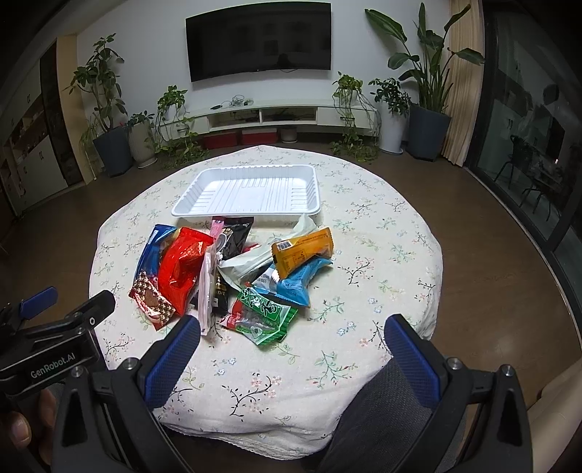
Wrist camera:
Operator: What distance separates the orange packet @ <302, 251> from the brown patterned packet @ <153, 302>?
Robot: 0.212 metres
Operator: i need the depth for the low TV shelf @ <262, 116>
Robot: 1.779 metres
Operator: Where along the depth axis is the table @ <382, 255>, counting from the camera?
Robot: 0.345 metres
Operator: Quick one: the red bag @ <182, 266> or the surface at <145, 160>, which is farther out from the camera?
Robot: The surface at <145, 160>
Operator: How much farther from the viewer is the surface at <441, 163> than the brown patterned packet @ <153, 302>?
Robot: 1.707 metres
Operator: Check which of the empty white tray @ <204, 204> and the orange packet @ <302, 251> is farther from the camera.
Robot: The empty white tray
